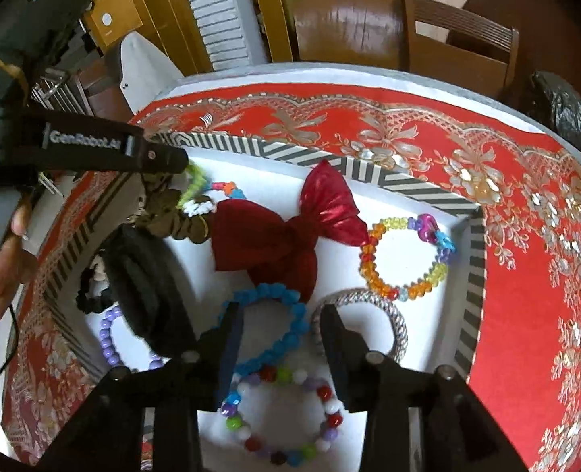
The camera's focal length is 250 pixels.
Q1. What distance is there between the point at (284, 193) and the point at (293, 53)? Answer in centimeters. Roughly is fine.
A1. 85

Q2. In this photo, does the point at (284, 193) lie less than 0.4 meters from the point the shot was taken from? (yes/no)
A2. Yes

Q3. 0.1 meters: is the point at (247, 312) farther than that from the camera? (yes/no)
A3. Yes

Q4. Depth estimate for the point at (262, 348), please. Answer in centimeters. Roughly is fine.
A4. 14

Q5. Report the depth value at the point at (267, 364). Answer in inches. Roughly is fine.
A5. 5

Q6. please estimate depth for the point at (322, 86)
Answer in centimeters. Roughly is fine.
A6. 31

